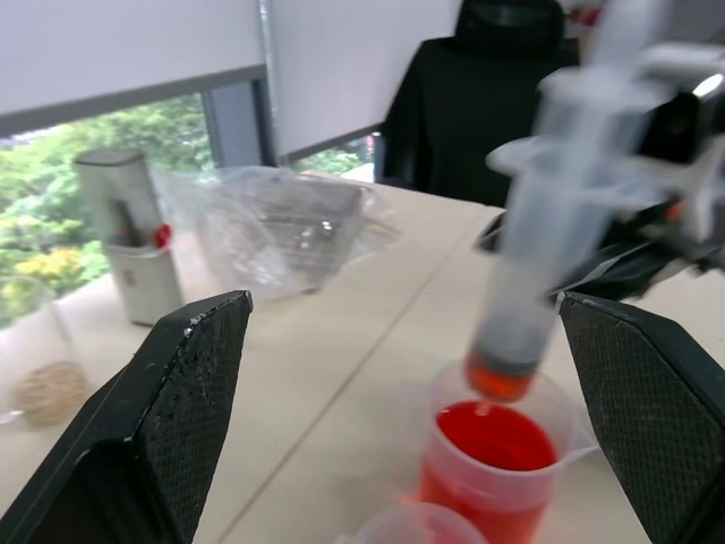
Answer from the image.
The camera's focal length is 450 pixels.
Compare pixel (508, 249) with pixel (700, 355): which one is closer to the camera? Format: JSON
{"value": "pixel (700, 355)"}
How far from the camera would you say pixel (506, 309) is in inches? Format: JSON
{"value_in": 8}
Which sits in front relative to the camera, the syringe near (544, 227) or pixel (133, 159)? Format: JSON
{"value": "syringe near (544, 227)"}
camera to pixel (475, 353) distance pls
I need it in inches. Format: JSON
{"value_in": 9}
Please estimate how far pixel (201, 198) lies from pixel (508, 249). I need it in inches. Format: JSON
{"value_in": 14}
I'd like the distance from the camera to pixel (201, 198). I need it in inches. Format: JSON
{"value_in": 18}
